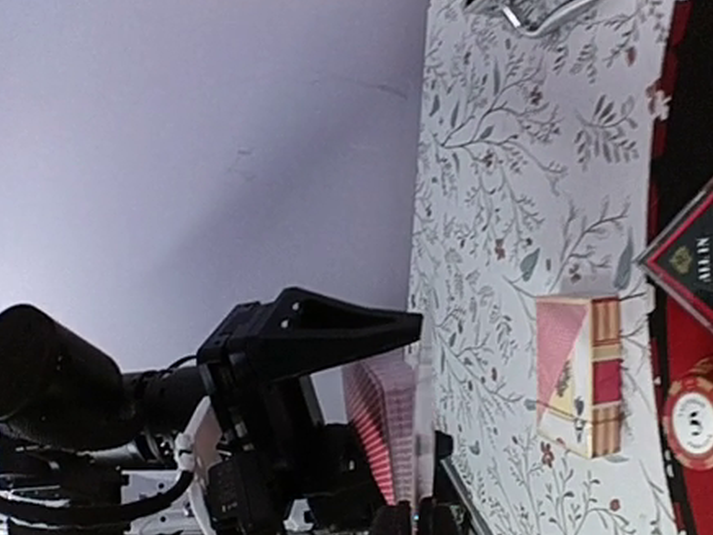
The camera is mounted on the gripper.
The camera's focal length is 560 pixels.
**Quick check: how far is the box seen at (x=578, y=375) from pixel (x=340, y=316) (inches)? Format: JSON**
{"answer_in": 5.3}

**How far apart, point to point, are pixel (x=108, y=308) and pixel (x=103, y=450) (inches)? Format: JSON**
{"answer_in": 19.1}

**Pick the nearer of pixel (x=340, y=316) and pixel (x=177, y=285). Format: JSON**
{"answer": "pixel (x=340, y=316)"}

**What is the true 3D distance from pixel (x=239, y=64) to pixel (x=556, y=152) (inches)? Format: JSON**
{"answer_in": 16.6}

